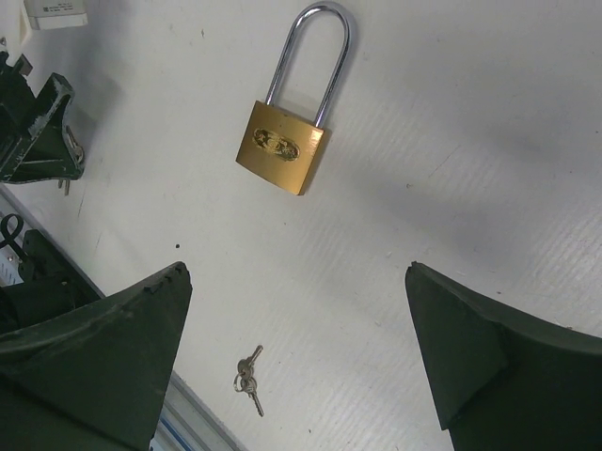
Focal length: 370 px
On which side, left or right, of the fingers is the brass padlock at [280, 146]?
Left.
How far off is the brass padlock at [280, 146] from whoever took this picture?
237 millimeters.
